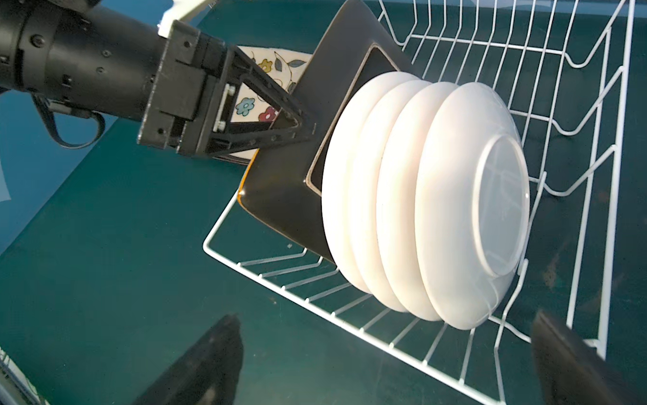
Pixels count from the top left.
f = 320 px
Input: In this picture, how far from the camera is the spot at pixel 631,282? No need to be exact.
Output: ~11in.
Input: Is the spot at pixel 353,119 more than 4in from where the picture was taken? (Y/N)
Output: Y.
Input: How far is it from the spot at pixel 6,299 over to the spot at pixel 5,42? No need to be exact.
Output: ~22in.
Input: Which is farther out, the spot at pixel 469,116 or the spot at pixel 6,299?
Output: The spot at pixel 6,299.
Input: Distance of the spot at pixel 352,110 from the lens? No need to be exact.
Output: ~10in.
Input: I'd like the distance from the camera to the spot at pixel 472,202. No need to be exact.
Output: ~9in.
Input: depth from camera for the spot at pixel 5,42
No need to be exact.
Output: ~7in.
